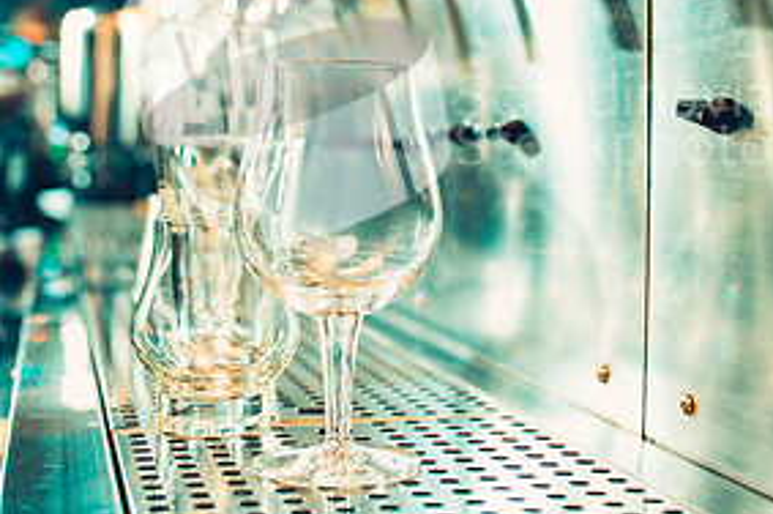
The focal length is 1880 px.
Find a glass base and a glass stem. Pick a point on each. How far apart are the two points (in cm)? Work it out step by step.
Glass base: at (340, 466), depth: about 78.8 cm
Glass stem: at (337, 370), depth: about 78.7 cm
Difference across the image: about 4.0 cm
Depth difference = 78.8 - 78.7 = 0.1 cm
Distance = sqrt(difference across the image^2 + depth difference^2) = sqrt(4.0^2 + 0.1^2) = 4.0 cm
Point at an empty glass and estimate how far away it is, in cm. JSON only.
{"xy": [337, 231], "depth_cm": 75.4}
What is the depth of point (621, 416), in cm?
92.6
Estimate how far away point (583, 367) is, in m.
0.98
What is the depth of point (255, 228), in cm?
75.6
